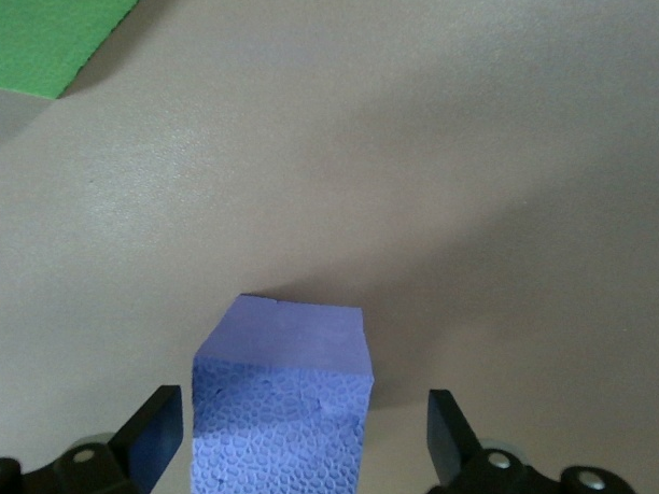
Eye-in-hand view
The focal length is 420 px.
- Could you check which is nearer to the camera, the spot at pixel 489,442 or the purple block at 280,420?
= purple block at 280,420
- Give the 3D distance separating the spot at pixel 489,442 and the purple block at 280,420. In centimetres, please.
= 12.4
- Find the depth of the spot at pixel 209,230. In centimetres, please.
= 19.1
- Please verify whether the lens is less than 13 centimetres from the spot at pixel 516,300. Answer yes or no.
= No
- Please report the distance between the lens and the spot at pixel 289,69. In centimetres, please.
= 17.3
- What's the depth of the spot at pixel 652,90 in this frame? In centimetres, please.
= 17.0
